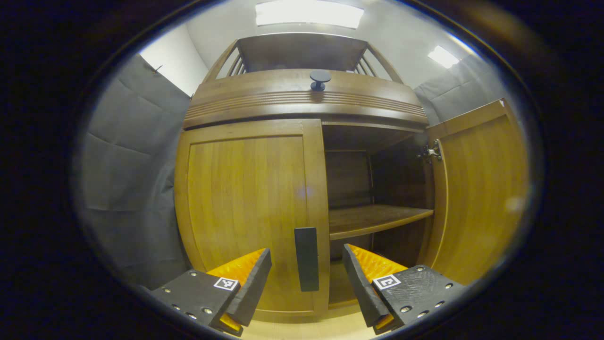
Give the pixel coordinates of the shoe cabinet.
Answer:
[302, 98]

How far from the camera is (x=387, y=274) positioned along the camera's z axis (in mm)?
65

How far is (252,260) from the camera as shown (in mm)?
101

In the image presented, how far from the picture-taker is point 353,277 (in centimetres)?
7.9

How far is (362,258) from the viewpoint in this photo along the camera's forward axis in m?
0.098
